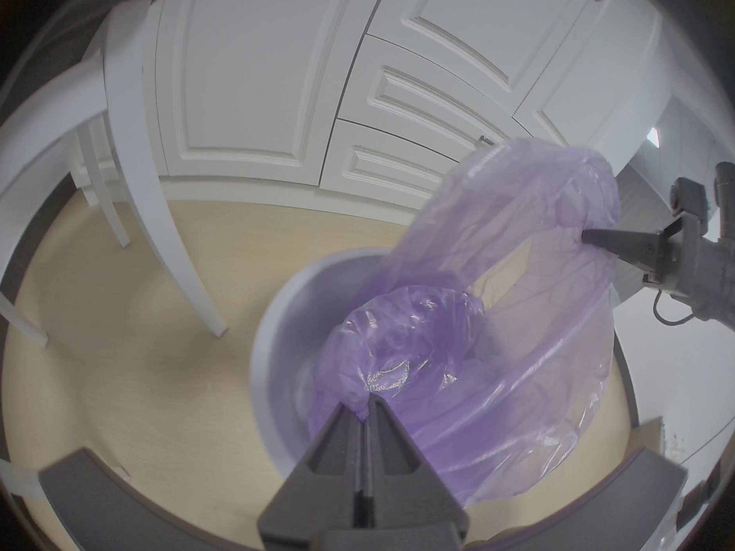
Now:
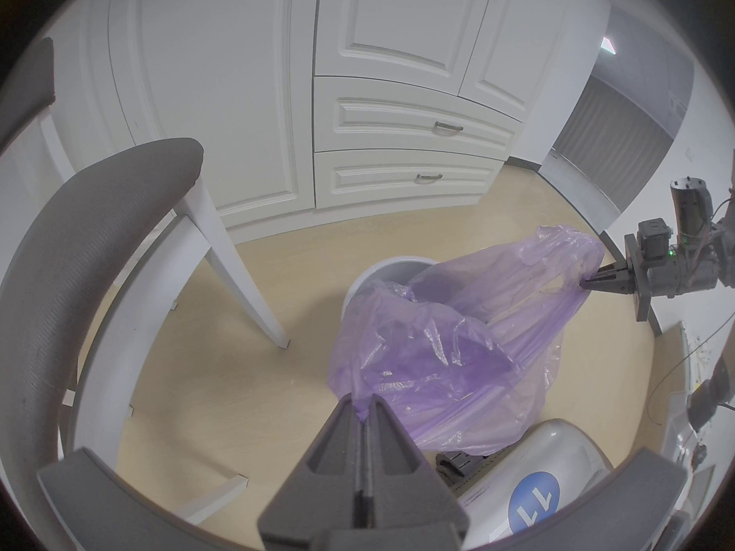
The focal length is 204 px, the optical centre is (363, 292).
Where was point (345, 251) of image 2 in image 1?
[336, 246]
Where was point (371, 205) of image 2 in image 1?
[383, 207]
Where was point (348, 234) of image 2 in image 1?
[346, 230]
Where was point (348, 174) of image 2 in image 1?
[367, 159]
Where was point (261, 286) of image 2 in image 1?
[222, 253]
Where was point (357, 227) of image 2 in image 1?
[359, 225]
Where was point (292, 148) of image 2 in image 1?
[313, 105]
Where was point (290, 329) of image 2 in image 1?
[234, 315]
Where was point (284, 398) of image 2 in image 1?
[194, 400]
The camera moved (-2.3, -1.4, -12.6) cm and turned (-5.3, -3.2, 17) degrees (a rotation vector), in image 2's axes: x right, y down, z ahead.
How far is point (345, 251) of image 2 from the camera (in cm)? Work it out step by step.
Same point in image 1: (336, 246)
Lens distortion: small
With the camera's turn undone = (336, 246) rotated by (5.3, 3.2, -17) degrees = (332, 235)
Parallax in y = 235 - 251 = -16 px
Pixels from centre = 235 - 292 = -57 px
Depth = (focal length * move down - pixels from centre * move ahead) / parallax = (204 * (-1.4) - (-57) * (-12.6)) / (-16) = (-285.6 - 718.2) / (-16) = -1003.8 / (-16) = 62.7 cm
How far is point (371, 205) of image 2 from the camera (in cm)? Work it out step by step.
Same point in image 1: (383, 207)
Lens distortion: small
With the camera's turn undone = (383, 207) rotated by (5.3, 3.2, -17) degrees = (366, 180)
Parallax in y = 180 - 205 = -25 px
Pixels from centre = 180 - 292 = -112 px
Depth = (focal length * move down - pixels from centre * move ahead) / parallax = (204 * (-1.4) - (-112) * (-12.6)) / (-25) = (-285.6 - 1411.2) / (-25) = -1696.8 / (-25) = 67.9 cm
